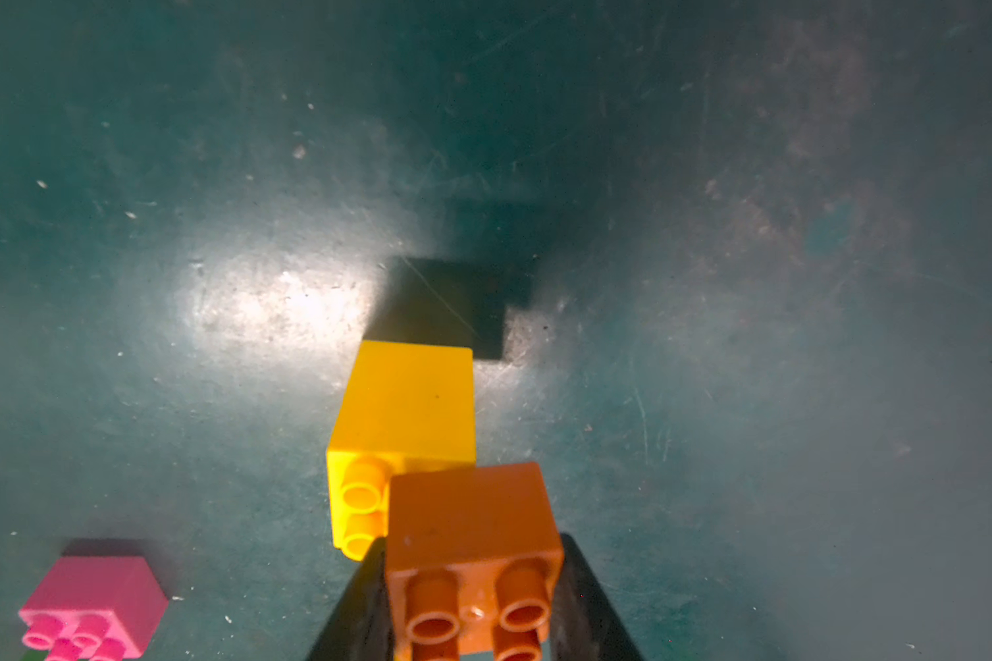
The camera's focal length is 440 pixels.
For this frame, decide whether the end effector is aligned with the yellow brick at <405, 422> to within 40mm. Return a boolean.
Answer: True
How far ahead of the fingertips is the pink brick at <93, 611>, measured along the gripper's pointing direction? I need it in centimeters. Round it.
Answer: 3cm
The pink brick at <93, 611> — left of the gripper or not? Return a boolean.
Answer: True
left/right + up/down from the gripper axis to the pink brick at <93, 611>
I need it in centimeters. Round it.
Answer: Left 13cm; down 7cm
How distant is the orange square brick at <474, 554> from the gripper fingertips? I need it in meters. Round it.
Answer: 0.03m
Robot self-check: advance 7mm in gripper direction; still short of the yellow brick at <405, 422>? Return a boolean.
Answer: True
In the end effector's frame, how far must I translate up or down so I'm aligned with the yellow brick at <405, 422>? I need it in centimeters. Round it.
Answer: Up 2cm
